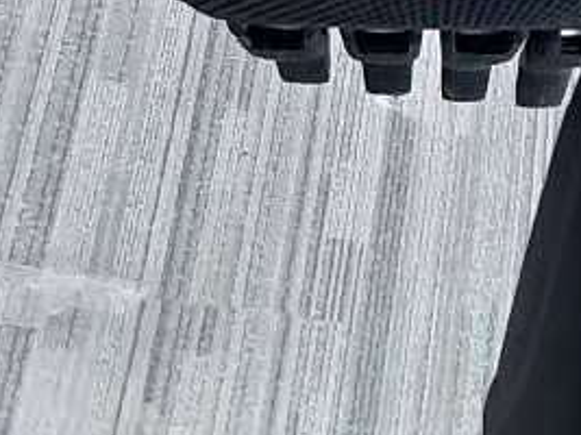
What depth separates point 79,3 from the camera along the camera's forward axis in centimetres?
57.4

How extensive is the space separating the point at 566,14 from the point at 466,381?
0.620m

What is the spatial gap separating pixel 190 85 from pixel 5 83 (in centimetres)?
13.4

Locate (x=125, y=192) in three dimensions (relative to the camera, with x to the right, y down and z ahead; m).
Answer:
(-0.130, -0.022, 0.568)

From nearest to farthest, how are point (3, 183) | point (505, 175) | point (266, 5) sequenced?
1. point (266, 5)
2. point (3, 183)
3. point (505, 175)

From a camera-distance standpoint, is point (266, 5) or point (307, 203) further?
point (307, 203)

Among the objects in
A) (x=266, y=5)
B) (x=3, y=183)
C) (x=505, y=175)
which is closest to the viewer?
(x=266, y=5)

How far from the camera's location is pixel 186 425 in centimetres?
57.1

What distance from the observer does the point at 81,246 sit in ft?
1.834

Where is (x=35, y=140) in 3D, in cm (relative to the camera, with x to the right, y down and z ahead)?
(-19.2, -6.2, 55.7)

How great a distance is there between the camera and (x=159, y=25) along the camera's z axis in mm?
585

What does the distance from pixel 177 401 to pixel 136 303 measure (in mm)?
86

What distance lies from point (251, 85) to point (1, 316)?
0.263 meters

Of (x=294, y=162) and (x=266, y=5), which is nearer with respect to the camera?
(x=266, y=5)

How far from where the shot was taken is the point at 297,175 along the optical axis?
1.985 feet

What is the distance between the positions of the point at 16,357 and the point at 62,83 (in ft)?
0.695

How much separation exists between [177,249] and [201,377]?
0.354ft

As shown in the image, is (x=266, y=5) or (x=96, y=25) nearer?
(x=266, y=5)

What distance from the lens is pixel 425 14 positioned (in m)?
0.070

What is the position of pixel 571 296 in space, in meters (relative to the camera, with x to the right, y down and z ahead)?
(0.024, 0.007, 0.052)

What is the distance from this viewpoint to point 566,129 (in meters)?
0.056

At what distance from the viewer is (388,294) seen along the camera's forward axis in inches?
24.43

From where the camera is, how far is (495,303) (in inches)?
25.67
